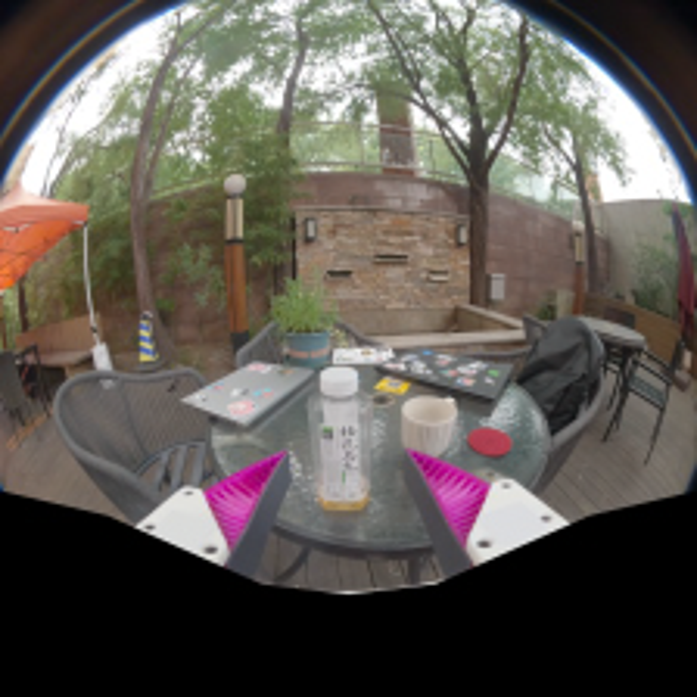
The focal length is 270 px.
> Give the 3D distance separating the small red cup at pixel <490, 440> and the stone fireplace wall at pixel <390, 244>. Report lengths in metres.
Approximately 3.235 metres.
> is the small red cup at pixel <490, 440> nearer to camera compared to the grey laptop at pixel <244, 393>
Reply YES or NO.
YES.
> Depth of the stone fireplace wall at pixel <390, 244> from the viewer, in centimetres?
Approximately 332.1 centimetres.
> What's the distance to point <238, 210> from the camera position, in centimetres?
Approximately 224.1 centimetres.
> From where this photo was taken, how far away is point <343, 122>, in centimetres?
Approximately 270.1 centimetres.
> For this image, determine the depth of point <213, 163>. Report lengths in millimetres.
Approximately 2281 millimetres.
